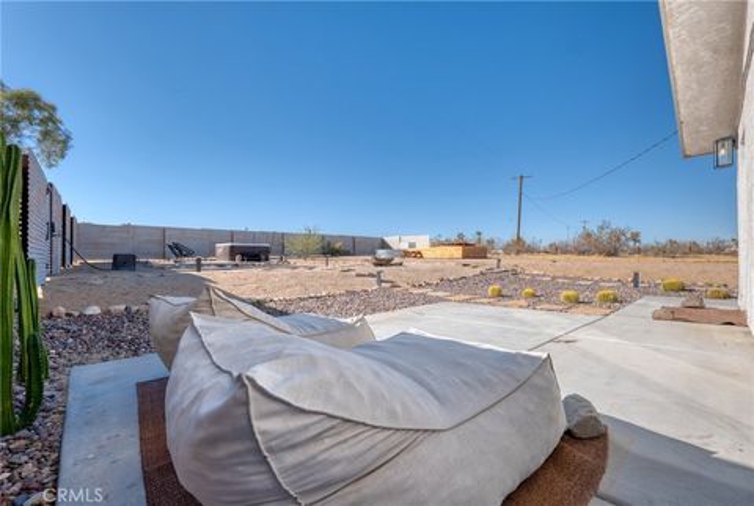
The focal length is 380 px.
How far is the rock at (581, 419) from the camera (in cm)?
168.2
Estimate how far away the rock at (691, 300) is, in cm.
513.5
